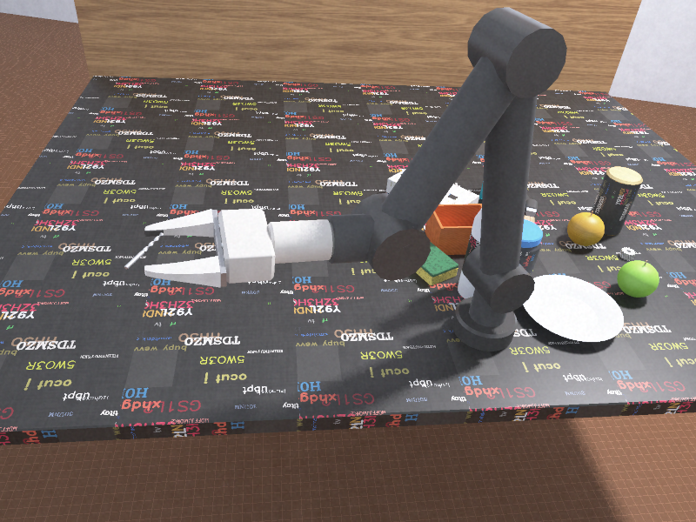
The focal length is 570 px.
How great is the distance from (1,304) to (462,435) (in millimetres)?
1230

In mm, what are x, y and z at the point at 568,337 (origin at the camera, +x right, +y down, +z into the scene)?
(331, 116, 860)

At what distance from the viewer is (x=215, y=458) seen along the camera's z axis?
4.999 ft

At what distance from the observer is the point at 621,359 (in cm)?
85.9

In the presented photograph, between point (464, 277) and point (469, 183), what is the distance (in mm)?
390

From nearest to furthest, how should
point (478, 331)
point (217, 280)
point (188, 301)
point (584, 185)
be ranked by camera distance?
1. point (217, 280)
2. point (478, 331)
3. point (188, 301)
4. point (584, 185)

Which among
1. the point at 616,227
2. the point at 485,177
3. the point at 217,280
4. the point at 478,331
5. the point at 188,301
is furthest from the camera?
the point at 616,227

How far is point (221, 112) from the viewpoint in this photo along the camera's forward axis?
145.9 cm

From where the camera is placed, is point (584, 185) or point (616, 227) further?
point (584, 185)

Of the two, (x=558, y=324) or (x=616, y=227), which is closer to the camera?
(x=558, y=324)

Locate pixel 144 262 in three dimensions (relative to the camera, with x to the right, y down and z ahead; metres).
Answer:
(-0.341, 0.002, 0.960)

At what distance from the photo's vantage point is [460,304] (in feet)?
2.88

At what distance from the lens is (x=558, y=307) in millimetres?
938

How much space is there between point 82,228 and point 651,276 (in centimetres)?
98.2

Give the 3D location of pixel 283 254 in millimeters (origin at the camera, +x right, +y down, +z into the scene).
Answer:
(-69, -7, 613)

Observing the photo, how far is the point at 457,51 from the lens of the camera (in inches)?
65.46

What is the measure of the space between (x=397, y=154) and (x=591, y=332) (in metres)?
0.64

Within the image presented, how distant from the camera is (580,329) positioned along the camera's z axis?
0.90m

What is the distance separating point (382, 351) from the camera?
0.84 m

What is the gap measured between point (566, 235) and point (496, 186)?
1.631 ft

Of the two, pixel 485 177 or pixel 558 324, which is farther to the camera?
pixel 558 324

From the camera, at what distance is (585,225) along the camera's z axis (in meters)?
1.06

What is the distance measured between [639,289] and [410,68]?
3.276 feet
